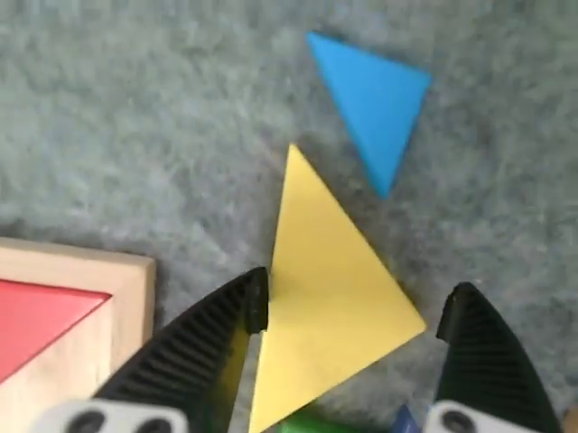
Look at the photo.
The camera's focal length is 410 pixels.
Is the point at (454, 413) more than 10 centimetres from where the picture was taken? no
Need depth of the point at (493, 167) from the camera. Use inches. 4.8 inches
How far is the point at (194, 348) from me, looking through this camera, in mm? 92 millimetres
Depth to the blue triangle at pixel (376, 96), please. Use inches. 4.4 inches
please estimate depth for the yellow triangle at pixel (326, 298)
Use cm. 12.6 centimetres
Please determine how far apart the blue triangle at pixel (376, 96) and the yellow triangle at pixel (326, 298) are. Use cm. 6.1 centimetres
